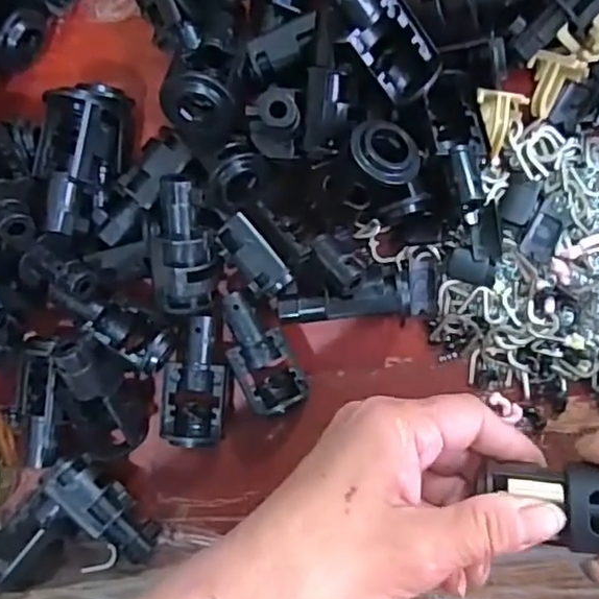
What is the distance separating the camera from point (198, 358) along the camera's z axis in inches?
10.46

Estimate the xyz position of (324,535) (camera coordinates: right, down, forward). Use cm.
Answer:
(0.8, 7.3, 19.3)

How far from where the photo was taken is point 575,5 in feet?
0.740

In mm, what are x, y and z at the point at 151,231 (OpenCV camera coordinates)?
(-57, -26, 250)

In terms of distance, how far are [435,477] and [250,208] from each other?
0.419 feet

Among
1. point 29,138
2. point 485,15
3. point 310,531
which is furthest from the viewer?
point 29,138

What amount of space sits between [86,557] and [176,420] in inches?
3.55

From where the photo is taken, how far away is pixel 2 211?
234mm

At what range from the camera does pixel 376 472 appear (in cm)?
20.1

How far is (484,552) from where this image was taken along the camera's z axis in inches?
7.78

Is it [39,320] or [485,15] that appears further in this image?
[39,320]

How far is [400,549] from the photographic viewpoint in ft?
0.624

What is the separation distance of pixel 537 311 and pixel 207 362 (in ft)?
0.458

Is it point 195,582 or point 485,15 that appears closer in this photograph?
point 195,582

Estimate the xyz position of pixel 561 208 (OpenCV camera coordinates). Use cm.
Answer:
(10.9, -3.8, 26.0)

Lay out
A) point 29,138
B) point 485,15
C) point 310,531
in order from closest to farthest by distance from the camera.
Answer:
point 310,531, point 485,15, point 29,138

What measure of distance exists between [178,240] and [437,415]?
0.118 m

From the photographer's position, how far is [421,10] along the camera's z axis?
0.764 feet

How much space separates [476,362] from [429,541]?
0.099m

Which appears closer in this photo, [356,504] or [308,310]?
[356,504]

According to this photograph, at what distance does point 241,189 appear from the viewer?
253mm

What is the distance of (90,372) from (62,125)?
96 millimetres

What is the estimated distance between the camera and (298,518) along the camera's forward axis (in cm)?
19.9
